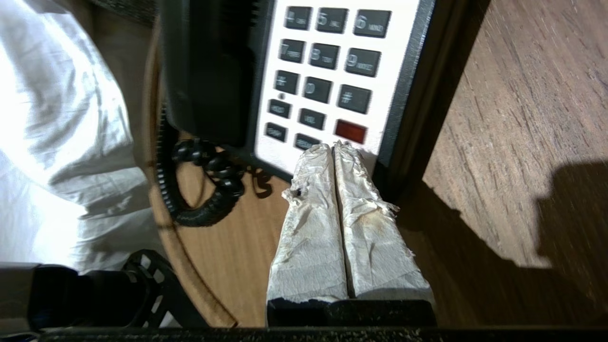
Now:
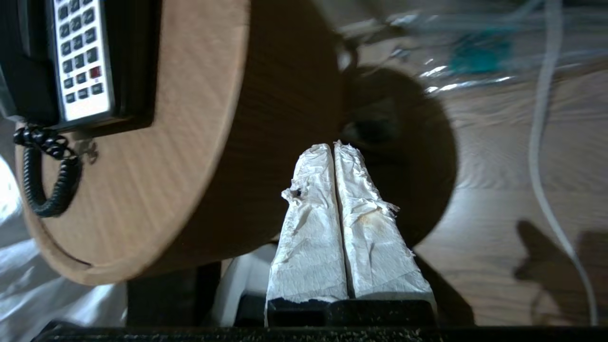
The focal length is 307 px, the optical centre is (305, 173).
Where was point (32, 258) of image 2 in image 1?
[132, 185]
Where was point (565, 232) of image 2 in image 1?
out of view
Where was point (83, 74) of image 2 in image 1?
[321, 119]
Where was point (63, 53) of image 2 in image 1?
[286, 58]
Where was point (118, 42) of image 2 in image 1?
[416, 95]
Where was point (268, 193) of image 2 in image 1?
out of view
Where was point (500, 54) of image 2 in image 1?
out of view
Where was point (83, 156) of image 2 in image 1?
[246, 175]
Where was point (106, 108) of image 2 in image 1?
hidden
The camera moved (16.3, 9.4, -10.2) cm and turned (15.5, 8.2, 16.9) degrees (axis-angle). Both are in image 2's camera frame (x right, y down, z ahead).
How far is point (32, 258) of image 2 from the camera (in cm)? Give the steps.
In image 1: (132, 185)
Lens distortion: small
Corrected for the turn = (132, 185) rotated by (-15.5, -8.2, -16.9) degrees = (79, 344)
Parallax in y = 344 - 258 = 86 px
Pixels from centre = 344 - 173 = 171 px
Depth = (focal length * move down - pixels from centre * move ahead) / parallax = (307 * 9.4 - 171 * (-10.2)) / 86 = (2885.8 - (-1744.2)) / 86 = 4630 / 86 = 53.8 cm
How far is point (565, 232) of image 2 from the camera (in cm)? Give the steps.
In image 1: out of view, so can't triangulate
Depth ~ 56.1 cm
